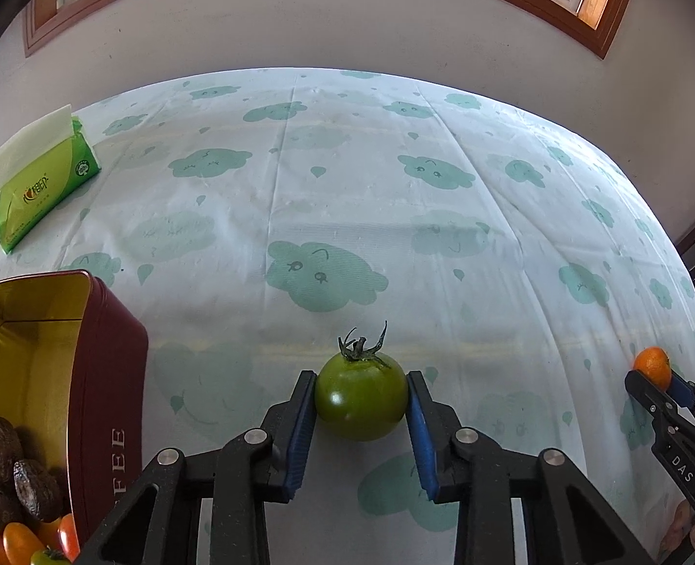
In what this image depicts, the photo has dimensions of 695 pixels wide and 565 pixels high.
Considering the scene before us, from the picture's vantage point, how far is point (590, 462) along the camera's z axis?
0.361ft

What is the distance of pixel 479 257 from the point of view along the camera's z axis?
0.603ft

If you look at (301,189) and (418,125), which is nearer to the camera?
(301,189)

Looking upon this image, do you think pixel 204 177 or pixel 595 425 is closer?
pixel 595 425

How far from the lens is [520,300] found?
169 mm

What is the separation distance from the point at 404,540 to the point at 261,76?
48.5cm

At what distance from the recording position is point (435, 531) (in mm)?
94

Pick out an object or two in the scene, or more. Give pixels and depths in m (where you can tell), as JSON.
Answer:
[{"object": "green tissue pack", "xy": [42, 186]}, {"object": "green tomato", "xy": [360, 397], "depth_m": 0.094}, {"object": "dark red tin", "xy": [105, 386]}]

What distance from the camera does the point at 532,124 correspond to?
37.6cm

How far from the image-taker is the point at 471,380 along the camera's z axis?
0.14 meters

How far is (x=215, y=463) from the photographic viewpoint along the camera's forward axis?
6.5 cm

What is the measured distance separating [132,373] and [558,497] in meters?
0.16

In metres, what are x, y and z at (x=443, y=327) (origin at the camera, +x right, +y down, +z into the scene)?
(0.051, 0.023, 0.152)

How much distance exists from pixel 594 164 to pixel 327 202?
49.5 centimetres

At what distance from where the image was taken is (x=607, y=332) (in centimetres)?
16.4

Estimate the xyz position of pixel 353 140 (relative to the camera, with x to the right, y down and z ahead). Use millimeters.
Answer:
(4, -125, 244)

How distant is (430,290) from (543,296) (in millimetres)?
88

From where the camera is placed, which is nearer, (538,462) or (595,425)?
(538,462)
